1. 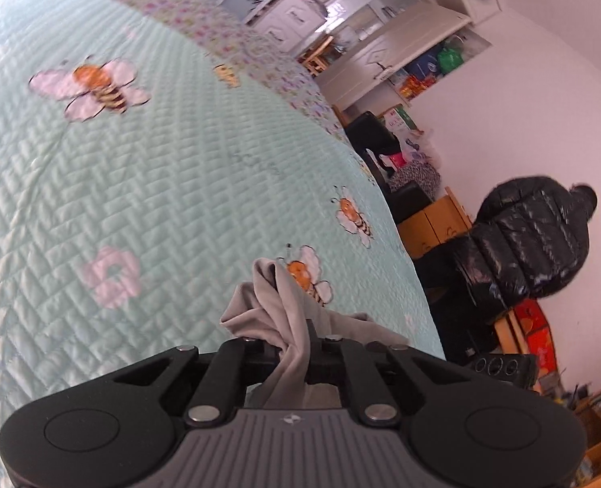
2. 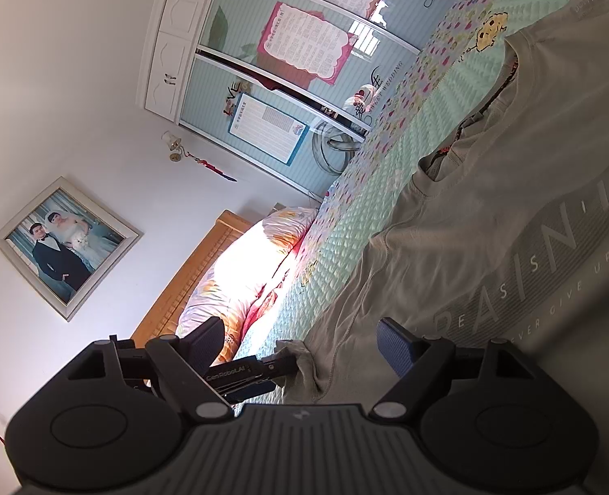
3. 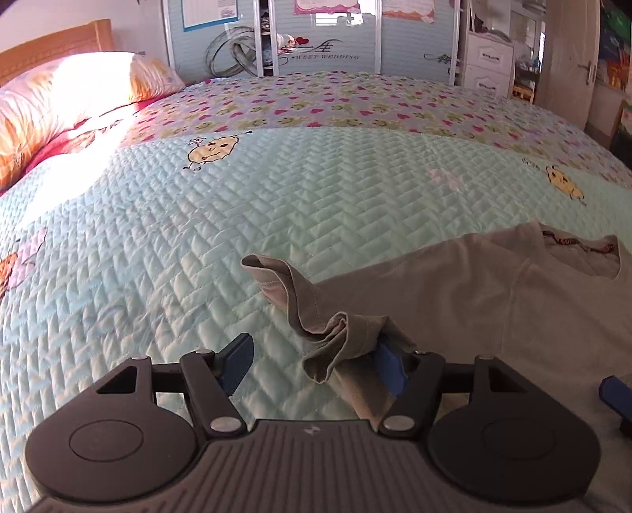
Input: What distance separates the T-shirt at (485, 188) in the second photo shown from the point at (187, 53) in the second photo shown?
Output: ~104.4 inches
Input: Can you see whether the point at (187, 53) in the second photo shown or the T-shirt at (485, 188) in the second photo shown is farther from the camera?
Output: the point at (187, 53) in the second photo shown
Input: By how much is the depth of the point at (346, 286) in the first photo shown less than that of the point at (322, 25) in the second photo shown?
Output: 46.5 inches
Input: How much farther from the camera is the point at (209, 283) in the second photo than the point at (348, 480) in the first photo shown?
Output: 45.3 inches
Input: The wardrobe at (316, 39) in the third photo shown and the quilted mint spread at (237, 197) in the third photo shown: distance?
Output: ~72.9 inches
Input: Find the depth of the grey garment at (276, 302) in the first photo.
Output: ~5.0 inches
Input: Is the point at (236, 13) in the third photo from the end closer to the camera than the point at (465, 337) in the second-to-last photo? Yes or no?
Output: no
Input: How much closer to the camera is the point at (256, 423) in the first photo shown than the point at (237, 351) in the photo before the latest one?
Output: 38.7 inches
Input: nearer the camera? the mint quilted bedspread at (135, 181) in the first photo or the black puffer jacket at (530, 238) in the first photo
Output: the mint quilted bedspread
